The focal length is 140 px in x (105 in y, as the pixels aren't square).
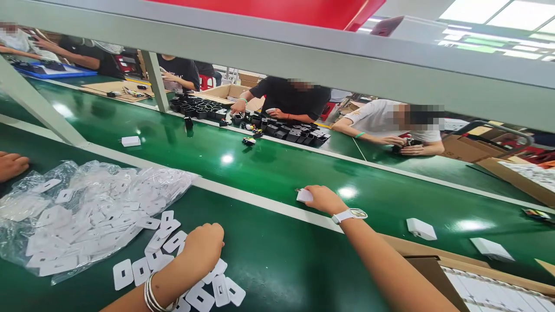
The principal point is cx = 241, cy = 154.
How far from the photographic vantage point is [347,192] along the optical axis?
563mm

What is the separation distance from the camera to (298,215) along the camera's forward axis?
0.413 metres

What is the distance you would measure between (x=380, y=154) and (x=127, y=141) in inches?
52.90

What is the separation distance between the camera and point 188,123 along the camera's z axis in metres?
0.717

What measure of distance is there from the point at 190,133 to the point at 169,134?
1.145 ft

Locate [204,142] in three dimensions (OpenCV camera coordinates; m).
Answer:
(-0.244, -0.105, 0.943)

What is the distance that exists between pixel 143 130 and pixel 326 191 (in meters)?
1.186

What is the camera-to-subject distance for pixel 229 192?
17.28 inches

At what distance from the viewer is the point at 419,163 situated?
0.809m

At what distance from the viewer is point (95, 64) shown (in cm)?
105.4

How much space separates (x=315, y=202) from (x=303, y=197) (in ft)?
0.212

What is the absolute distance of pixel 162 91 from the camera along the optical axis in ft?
2.389

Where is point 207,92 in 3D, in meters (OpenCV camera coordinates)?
(-0.301, -0.720, 1.269)

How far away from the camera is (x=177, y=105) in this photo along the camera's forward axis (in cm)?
84.2

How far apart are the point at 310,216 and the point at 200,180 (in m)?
0.355

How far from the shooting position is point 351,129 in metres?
0.986

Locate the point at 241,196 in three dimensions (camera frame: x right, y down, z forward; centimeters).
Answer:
(0.0, 17.0, 43.4)

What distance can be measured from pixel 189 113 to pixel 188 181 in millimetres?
563
